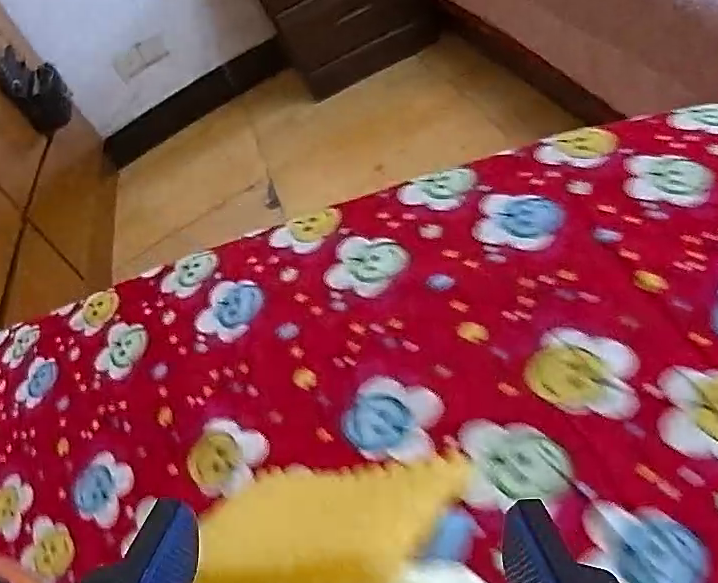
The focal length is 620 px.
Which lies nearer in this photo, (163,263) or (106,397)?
(106,397)

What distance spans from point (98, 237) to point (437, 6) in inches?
42.68

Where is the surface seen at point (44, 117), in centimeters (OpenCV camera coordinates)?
(-79.2, -45.8, 138.6)

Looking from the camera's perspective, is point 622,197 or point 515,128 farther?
point 515,128

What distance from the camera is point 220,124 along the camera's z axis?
1.841 metres

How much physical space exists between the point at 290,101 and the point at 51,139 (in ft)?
2.260

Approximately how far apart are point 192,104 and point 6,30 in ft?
2.167

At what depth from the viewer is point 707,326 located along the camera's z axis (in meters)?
0.198

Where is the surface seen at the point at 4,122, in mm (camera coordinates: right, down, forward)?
(-815, -409, 1228)

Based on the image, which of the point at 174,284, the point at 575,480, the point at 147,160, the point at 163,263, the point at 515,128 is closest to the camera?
the point at 575,480

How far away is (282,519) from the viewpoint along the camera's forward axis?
169 mm

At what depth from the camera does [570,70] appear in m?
1.025

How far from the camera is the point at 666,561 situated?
0.505ft

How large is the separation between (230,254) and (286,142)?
1.321 meters

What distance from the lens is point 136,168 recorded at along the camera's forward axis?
1.900 m

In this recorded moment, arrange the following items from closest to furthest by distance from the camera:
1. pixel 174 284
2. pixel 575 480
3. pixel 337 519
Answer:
pixel 337 519
pixel 575 480
pixel 174 284

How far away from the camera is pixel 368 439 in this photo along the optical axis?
0.227 metres

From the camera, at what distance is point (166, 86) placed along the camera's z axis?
1.849 meters

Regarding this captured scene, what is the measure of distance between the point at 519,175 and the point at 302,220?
0.117 meters

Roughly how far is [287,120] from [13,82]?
2.465 feet

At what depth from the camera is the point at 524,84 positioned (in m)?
1.347

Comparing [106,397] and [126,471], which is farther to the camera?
[106,397]

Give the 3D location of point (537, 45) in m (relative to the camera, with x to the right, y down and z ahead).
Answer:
(0.342, -0.481, 1.097)
